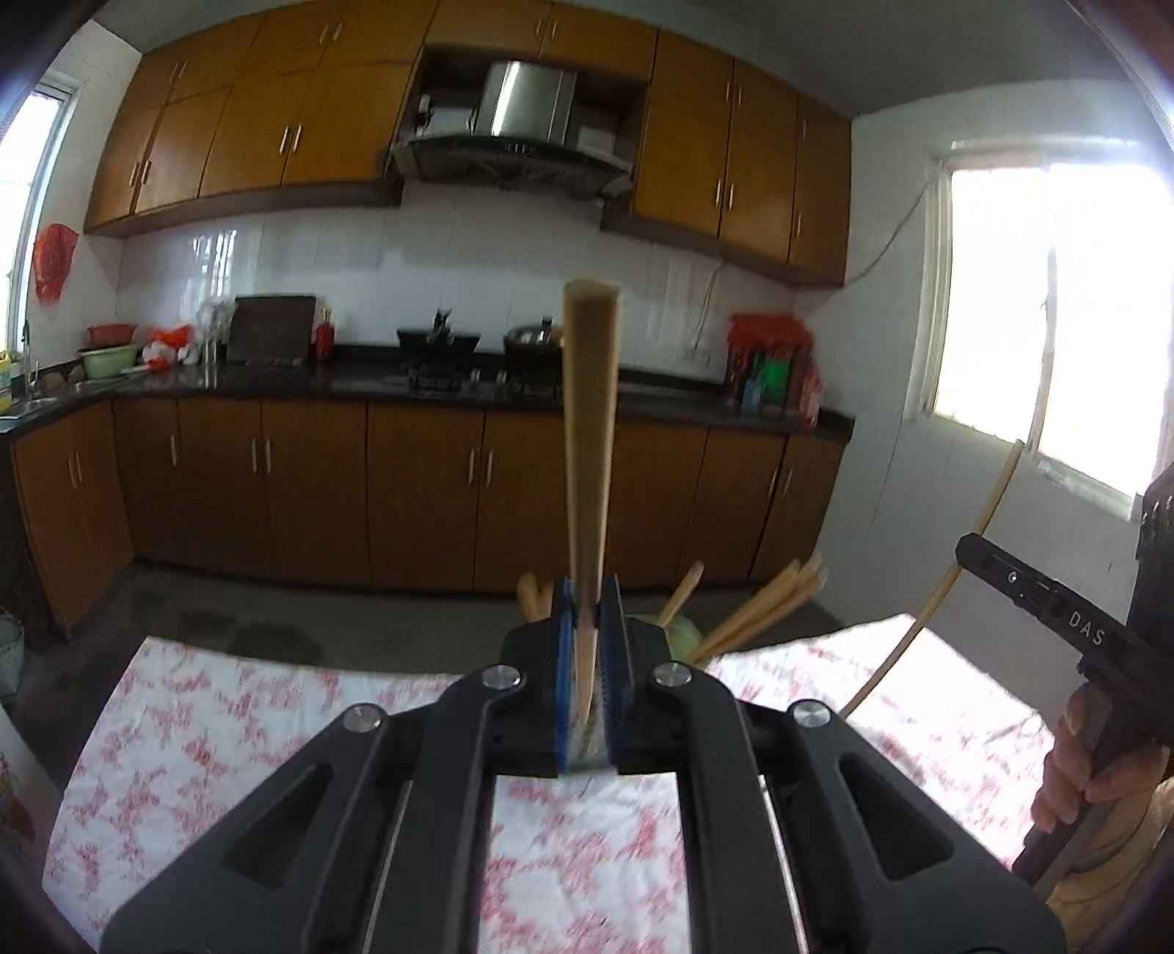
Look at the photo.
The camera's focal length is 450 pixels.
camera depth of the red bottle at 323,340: 155.5 cm
